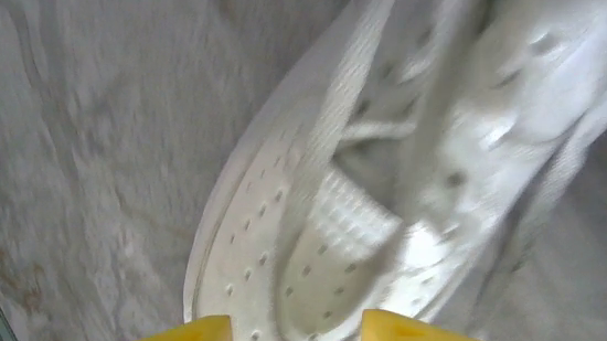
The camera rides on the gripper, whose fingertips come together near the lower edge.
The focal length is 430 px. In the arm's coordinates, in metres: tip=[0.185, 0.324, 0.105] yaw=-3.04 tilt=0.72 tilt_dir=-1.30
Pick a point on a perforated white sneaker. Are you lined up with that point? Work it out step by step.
Perforated white sneaker: at (466, 78)
Spot straight below the gripper: (311, 323)
Gap right in the picture ≈ 0.042 m
Gap up in the picture ≈ 0.059 m
Picture right, in the arm's axes = (cos(yaw), sin(yaw)) = (cos(-3.04), sin(-3.04)) = (-0.995, -0.101)
Picture up, in the arm's axes = (-sin(yaw), cos(yaw)) = (0.101, -0.995)
Move = gap right × picture right + gap up × picture up = 0.042 × (-0.995, -0.101) + 0.059 × (0.101, -0.995) = (-0.036, -0.063) m
Goal = tip + move = (0.185, 0.324) + (-0.036, -0.063) = (0.149, 0.261) m
Length of the move = √((-0.036)² + (-0.063)²) = 0.073 m
Lined up (within 0.02 m)? 0.073 ≥ 0.02, so no
